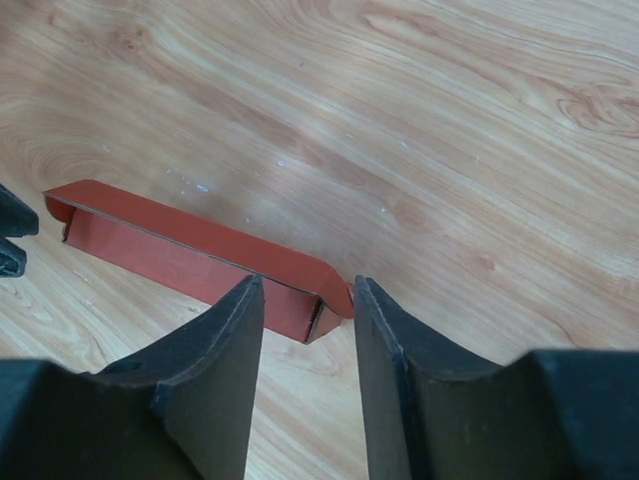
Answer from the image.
(1) Estimate the true distance between the spot at (260, 37) and the spot at (412, 43). Give it in millimetres. Leave out the unit.
Solution: 98
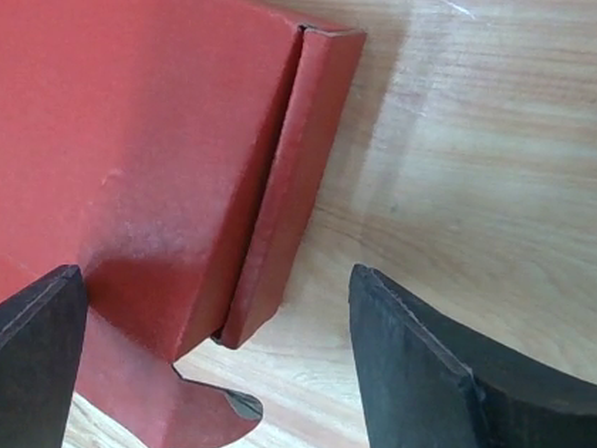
(2) Estimate the true distance between the spot at (208, 191) and the spot at (235, 51). Give it in millimetres. Leave out the unit.
Solution: 30
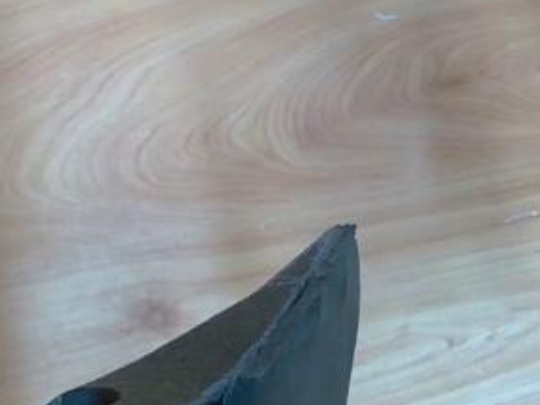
(3) Estimate the true distance between the spot at (15, 304) and the spot at (317, 364). Give it in millimetres. Leave out the unit.
Solution: 185
